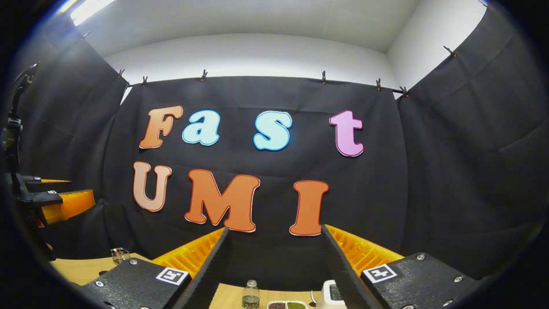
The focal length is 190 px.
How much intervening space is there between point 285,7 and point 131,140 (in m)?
1.98

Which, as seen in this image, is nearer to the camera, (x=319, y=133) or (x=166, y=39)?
(x=319, y=133)

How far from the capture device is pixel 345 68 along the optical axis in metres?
1.62

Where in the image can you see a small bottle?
[251, 296]

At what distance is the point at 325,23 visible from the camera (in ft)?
4.88

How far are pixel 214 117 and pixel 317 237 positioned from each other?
75.1cm

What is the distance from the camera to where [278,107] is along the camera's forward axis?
0.81 m

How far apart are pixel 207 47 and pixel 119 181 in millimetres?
1905

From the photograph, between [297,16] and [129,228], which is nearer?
[129,228]

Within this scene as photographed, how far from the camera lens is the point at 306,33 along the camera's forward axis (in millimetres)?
1715

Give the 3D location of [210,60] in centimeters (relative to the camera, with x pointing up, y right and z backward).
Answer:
(117.4, -70.5, -171.3)

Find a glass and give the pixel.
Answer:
(120,254)

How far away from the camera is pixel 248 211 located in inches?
28.16

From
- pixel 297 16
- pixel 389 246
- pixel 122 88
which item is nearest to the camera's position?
pixel 389 246

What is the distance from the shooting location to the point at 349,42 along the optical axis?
1679 millimetres

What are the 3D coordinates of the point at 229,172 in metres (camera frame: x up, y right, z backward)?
(-0.086, -0.188, -0.753)

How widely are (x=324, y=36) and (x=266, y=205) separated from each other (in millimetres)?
2134

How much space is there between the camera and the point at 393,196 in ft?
2.16

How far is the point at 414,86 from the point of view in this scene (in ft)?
2.13
